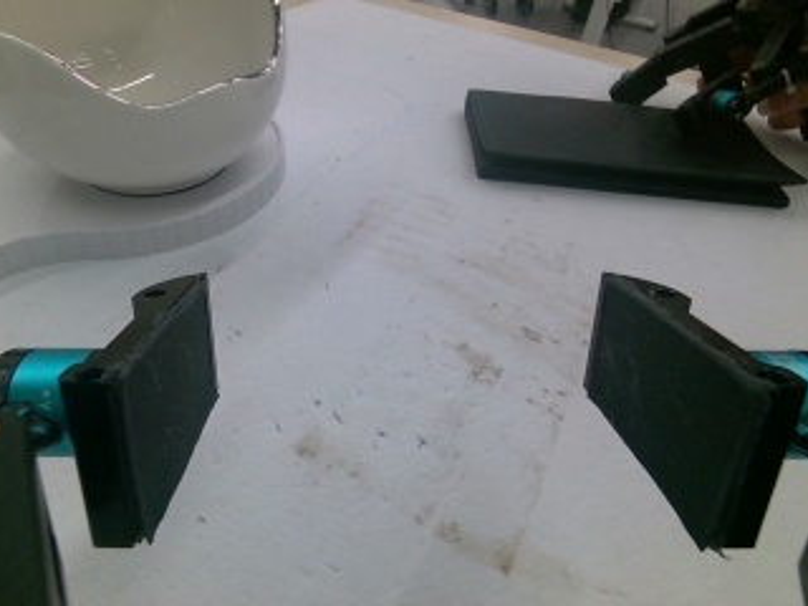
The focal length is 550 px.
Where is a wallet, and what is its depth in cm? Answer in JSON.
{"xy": [587, 145], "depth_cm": 32.5}
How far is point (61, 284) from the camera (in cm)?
22.9
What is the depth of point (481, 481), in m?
0.178
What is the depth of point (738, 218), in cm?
31.5
